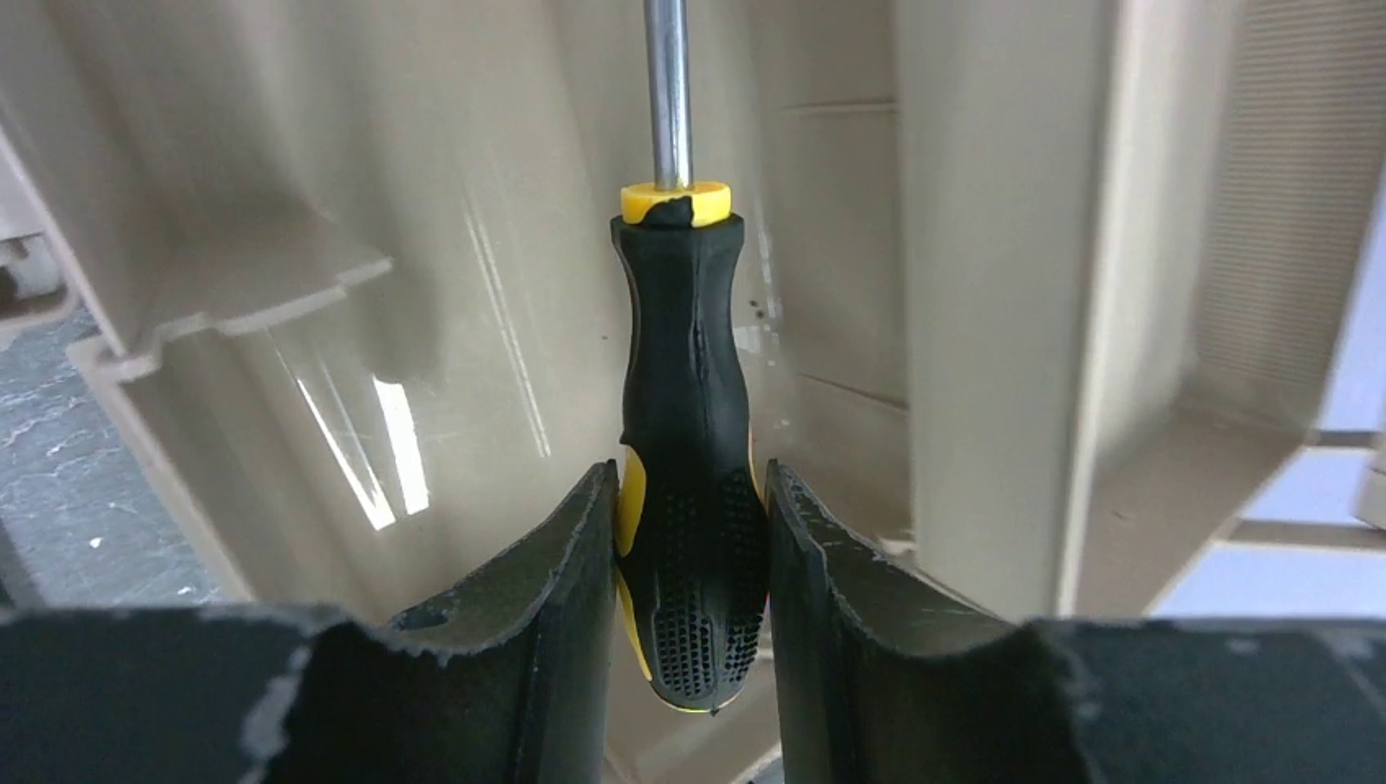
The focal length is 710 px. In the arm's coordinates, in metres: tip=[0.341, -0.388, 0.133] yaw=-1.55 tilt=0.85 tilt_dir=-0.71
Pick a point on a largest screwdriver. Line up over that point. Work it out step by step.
Largest screwdriver: pixel (690, 523)
Going straight down, the gripper lands at: (494, 374)
Gap right in the image: about -0.016 m, after correcting for the viewing angle (in raw pixels, the point is right of the landing spot)
Gap up in the image: about 0.004 m
Image right, in the arm's axes = (cos(yaw), sin(yaw)) = (cos(-1.55), sin(-1.55)) = (0.021, -1.000)
Image up, in the arm's axes = (-sin(yaw), cos(yaw)) = (1.000, 0.021)
Move = gap right * image right + gap up * image up = -0.016 * (0.021, -1.000) + 0.004 * (1.000, 0.021) = (0.004, 0.016) m
Goal = tip + move = (0.341, -0.388) + (0.004, 0.016) = (0.345, -0.372) m
Distance to move = sqrt(0.004^2 + 0.016^2) = 0.016 m
Lined up before the move (within 0.02 m)? 0.016 < 0.02, so yes
